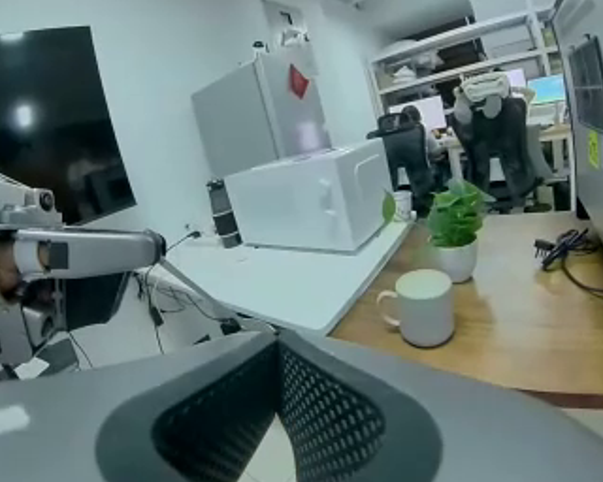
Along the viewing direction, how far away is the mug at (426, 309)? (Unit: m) about 0.392 metres
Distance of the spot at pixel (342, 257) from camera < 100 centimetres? yes
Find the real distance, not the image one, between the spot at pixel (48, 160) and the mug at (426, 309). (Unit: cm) about 107.1 centimetres
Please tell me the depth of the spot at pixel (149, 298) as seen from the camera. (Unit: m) about 1.362 metres
